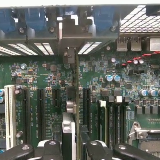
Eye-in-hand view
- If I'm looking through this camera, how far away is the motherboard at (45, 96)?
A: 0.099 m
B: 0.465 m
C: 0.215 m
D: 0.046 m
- C: 0.215 m
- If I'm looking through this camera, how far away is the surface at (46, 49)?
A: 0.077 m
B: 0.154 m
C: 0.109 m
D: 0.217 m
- B: 0.154 m
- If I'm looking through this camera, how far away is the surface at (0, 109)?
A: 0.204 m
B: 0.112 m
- A: 0.204 m
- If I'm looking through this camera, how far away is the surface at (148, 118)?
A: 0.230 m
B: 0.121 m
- A: 0.230 m
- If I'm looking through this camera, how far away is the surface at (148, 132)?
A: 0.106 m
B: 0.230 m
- B: 0.230 m
